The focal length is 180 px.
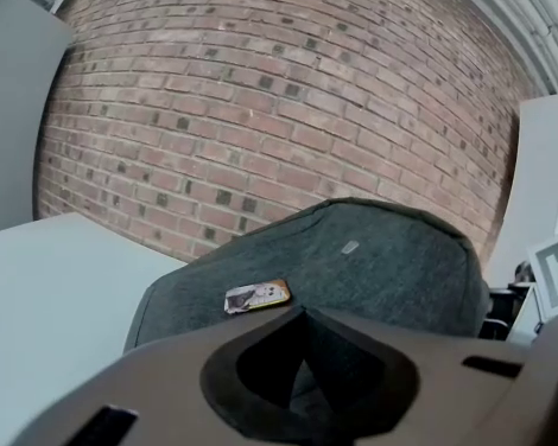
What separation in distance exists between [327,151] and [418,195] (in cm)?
35.3

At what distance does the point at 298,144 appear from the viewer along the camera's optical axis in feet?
1.550

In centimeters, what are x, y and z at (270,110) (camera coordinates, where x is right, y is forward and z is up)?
(-3.1, 45.3, 31.2)

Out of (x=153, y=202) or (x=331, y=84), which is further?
(x=153, y=202)

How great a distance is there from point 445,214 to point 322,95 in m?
0.613

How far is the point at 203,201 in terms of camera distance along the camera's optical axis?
51.6cm

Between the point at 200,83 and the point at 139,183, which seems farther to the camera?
the point at 139,183

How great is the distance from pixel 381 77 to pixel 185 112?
0.608 metres

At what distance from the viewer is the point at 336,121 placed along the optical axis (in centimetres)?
45.4

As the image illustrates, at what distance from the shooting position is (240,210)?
1.706ft

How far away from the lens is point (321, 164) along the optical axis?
484 millimetres

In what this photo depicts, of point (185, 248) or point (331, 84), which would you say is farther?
point (185, 248)

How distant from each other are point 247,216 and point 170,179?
263mm

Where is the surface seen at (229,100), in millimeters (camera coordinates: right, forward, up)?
(-147, 447, 346)

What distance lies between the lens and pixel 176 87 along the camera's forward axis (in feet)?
1.430

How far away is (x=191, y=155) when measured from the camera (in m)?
0.486

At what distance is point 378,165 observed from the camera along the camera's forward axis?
1.571ft

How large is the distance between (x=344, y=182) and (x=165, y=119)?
0.575 metres

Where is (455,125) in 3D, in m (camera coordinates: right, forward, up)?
(0.643, 0.427, 0.369)

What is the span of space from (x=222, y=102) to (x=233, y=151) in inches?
5.84

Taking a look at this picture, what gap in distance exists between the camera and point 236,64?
1.376 feet
